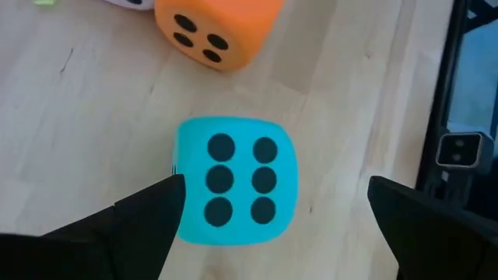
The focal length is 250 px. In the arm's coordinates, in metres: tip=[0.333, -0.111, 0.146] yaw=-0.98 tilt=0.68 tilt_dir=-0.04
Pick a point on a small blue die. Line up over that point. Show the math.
Small blue die: pixel (236, 162)
Spot straight below the gripper: (224, 187)
Error right in the picture ≈ 0.008 m
Error up in the picture ≈ 0.017 m
Picture right, in the arm's axes = (cos(yaw), sin(yaw)) = (cos(-0.98), sin(-0.98)) = (0.557, -0.830)
Picture up, in the arm's axes = (-sin(yaw), cos(yaw)) = (0.830, 0.557)
Move = error right × picture right + error up × picture up = 0.008 × (0.557, -0.830) + 0.017 × (0.830, 0.557) = (0.019, 0.003) m
New position = tip + move = (0.333, -0.111) + (0.019, 0.003) = (0.352, -0.108) m
Distance to move = √(0.019² + 0.003²) = 0.019 m
Lined up to begin with (within 0.02 m)? 0.019 < 0.02, so yes
